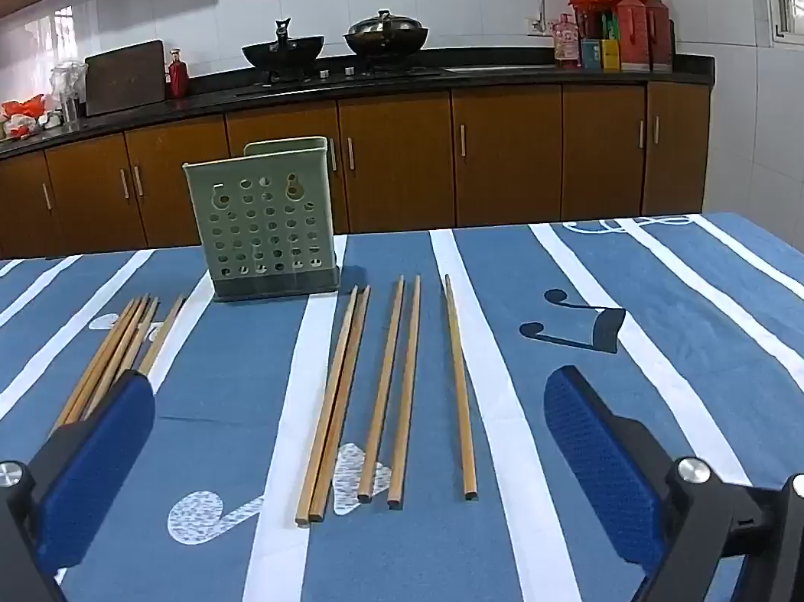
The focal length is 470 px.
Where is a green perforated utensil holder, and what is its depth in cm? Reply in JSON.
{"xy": [262, 205], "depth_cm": 42.4}
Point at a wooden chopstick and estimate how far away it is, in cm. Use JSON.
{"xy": [398, 299], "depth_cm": 42.7}
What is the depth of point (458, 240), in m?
0.55
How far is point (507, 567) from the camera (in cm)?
17.7
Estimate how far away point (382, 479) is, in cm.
24.1
